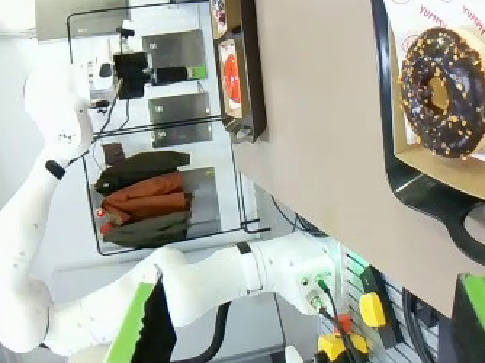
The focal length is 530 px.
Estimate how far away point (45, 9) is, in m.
3.953
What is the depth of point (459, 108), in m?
0.340
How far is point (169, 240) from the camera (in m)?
4.496
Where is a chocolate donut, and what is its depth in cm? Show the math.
Location: (445, 67)
Endpoints: (440, 27), (450, 157)
Apparent size = √((450 − 440)² + (157 − 27)²) = 130 px
Physical size ≈ 9.0 cm
Depth = focal length × physical size / apparent size = 530 × 9.0 / 130 = 36.7 cm
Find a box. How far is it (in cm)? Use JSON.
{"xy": [482, 179], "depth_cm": 33.1}
